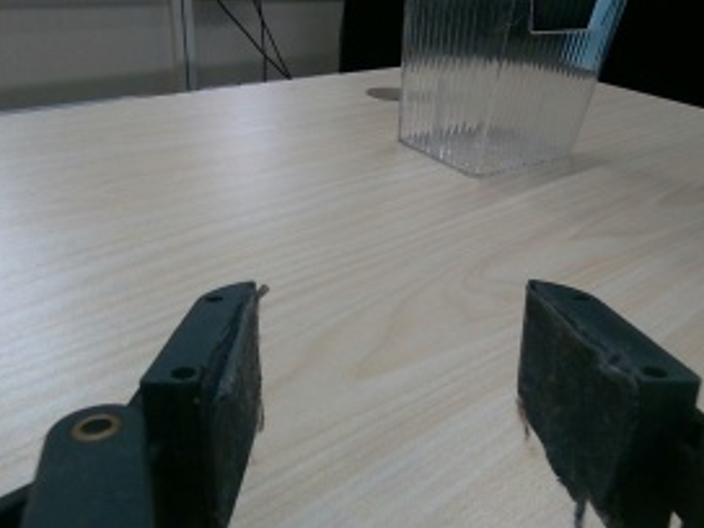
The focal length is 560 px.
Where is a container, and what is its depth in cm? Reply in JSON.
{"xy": [503, 71], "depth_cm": 31.1}
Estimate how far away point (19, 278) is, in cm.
22.7
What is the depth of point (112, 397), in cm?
17.6
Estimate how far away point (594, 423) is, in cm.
7.9
